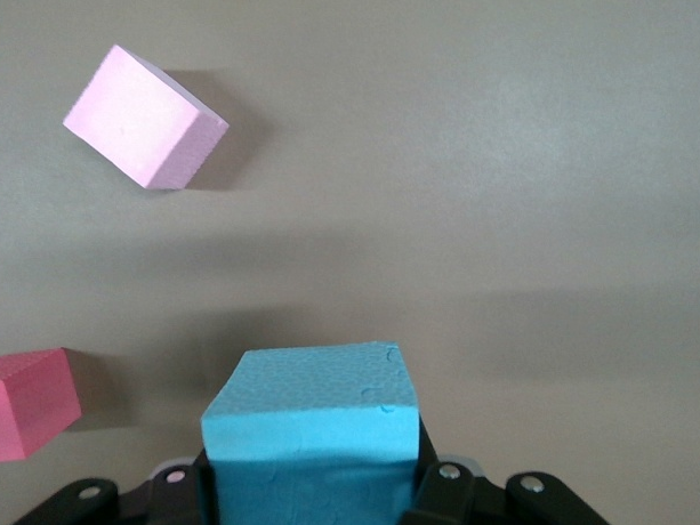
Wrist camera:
extra camera distance pixel [474, 271] compared to pixel [243, 447]	21.1 centimeters
range to pixel [145, 196]	33.3 centimeters
estimated depth of pixel [604, 452]	34.5 centimeters
camera range to pixel [2, 264]	34.7 centimeters
